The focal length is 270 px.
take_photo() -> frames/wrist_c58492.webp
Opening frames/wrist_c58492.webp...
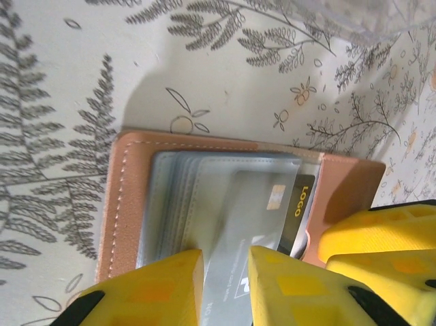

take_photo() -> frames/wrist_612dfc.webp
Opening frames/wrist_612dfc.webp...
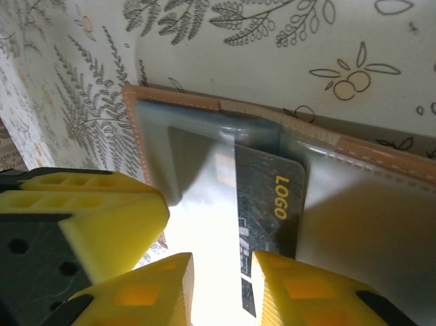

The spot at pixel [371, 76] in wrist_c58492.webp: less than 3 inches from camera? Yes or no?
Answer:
no
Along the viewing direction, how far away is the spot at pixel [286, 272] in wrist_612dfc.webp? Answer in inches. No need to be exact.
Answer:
around 3 inches
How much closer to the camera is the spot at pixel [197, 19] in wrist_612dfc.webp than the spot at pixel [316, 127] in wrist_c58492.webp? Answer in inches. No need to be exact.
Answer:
2 inches
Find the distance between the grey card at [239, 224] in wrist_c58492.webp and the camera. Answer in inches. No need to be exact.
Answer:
around 4 inches
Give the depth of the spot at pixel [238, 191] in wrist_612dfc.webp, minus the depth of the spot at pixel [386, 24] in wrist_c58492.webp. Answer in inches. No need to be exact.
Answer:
-2 inches
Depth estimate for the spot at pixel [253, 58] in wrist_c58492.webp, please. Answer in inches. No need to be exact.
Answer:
around 4 inches
